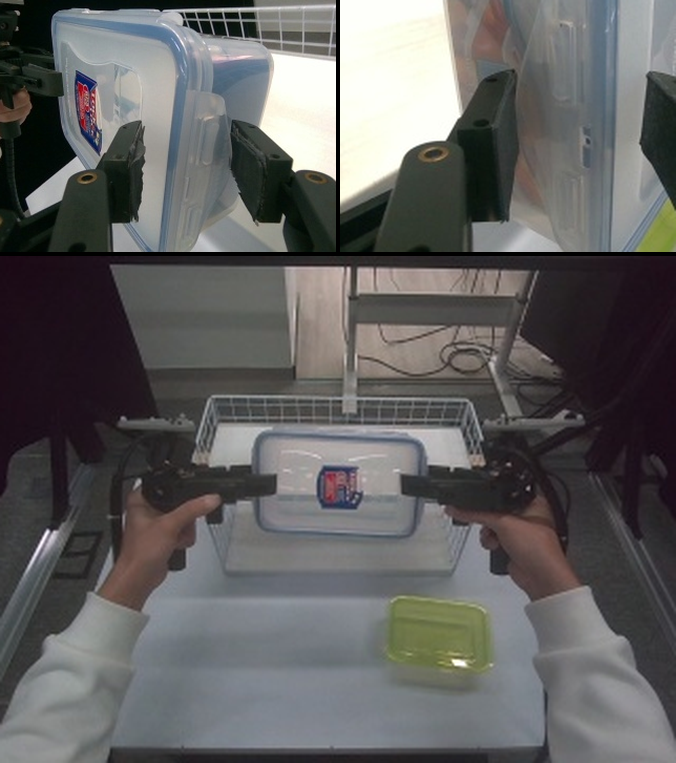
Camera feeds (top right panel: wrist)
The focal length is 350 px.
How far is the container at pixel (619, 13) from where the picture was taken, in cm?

10 cm

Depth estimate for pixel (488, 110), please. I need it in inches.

4 in

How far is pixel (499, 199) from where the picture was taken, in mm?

89 mm

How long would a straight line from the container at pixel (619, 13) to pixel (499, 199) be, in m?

0.06 m

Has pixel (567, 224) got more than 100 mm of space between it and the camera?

Yes

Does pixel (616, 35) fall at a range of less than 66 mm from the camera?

No

